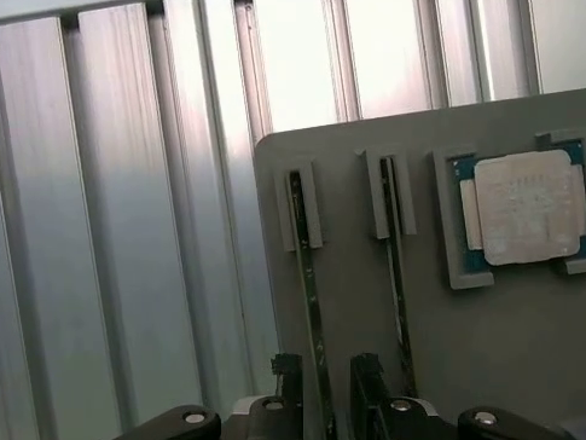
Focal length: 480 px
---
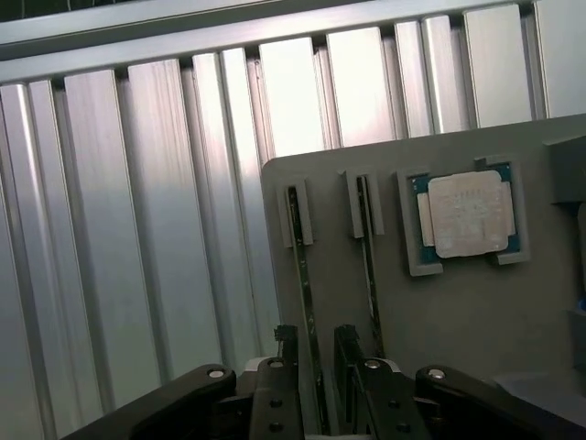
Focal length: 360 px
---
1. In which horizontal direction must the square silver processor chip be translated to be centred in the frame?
Left.
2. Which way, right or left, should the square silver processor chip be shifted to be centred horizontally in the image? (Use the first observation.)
Left.
